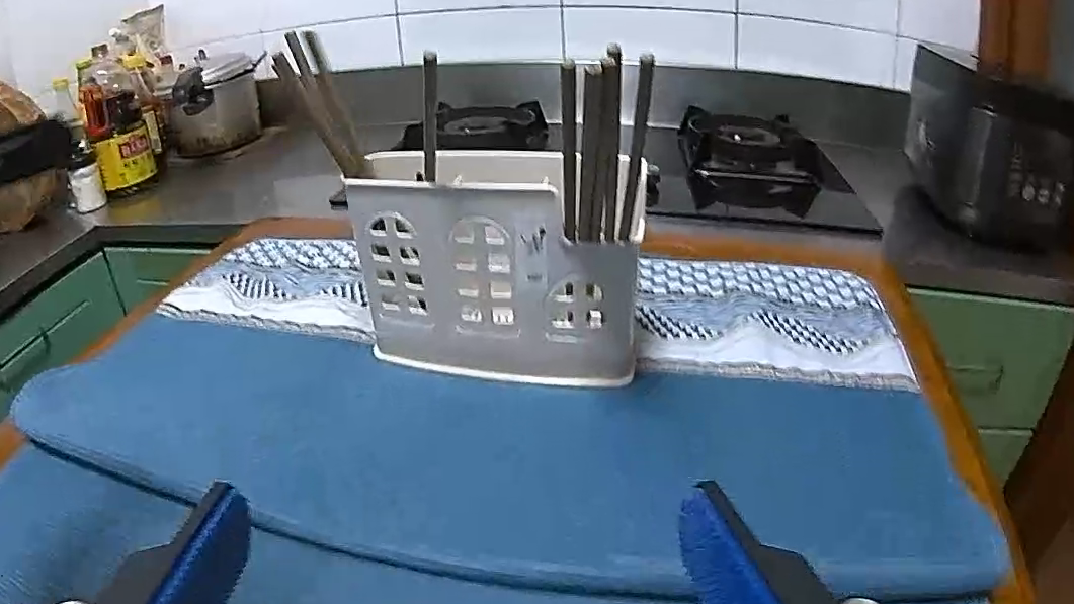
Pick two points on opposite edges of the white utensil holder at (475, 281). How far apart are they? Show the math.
Physical span ≈ 18.6 cm
Opposite edges: (359, 257), (636, 273)
Span in pixels = √((636 - 359)² + (273 - 257)²) = 277 px
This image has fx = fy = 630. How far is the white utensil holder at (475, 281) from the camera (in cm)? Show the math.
Depth = focal length · physical span / span in pixels = 630 · 18.6 / 277 = 42.3 cm
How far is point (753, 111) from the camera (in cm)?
101.6
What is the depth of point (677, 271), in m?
0.54
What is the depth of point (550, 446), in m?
0.37
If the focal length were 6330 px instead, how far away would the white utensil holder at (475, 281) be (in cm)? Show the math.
Depth = focal length · physical span / span in pixels = 6330 · 18.6 / 277 = 425.0 cm
